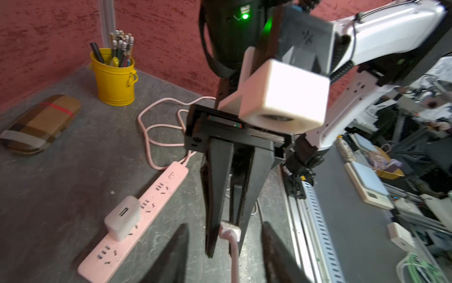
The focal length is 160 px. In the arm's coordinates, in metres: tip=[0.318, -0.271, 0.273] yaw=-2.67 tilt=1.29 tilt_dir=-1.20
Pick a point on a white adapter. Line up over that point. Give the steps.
White adapter: pixel (123, 220)
Where the gripper would land: (209, 246)
Offset right in the image ≈ -0.093 m
Offset up in the image ≈ 0.058 m
Image right, in the arm's axes = (cos(yaw), sin(yaw)) = (cos(-2.67), sin(-2.67)) = (-0.891, -0.454)
Image up, in the arm's axes = (-sin(yaw), cos(yaw)) = (0.454, -0.891)
Move = offset right × image right + offset up × image up = -0.093 × (-0.891, -0.454) + 0.058 × (0.454, -0.891) = (0.109, -0.009) m
Goal = tip + move = (0.318, -0.271) + (0.109, -0.009) = (0.427, -0.280) m
Length of the move = √(0.109² + (-0.009)²) = 0.109 m
Already lined up (within 0.02 m)? 0.109 ≥ 0.02, so no
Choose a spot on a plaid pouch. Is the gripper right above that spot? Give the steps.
Plaid pouch: pixel (39, 125)
Where the gripper would land: (209, 246)
Offset right in the image ≈ -0.319 m
Offset up in the image ≈ 0.219 m
Image right, in the arm's axes = (cos(yaw), sin(yaw)) = (cos(-2.67), sin(-2.67)) = (-0.891, -0.454)
Image up, in the arm's axes = (-sin(yaw), cos(yaw)) = (0.454, -0.891)
Move = offset right × image right + offset up × image up = -0.319 × (-0.891, -0.454) + 0.219 × (0.454, -0.891) = (0.384, -0.050) m
Goal = tip + move = (0.318, -0.271) + (0.384, -0.050) = (0.702, -0.321) m
Length of the move = √(0.384² + (-0.050)²) = 0.387 m
Lined up (within 0.02 m)? 0.387 ≥ 0.02, so no
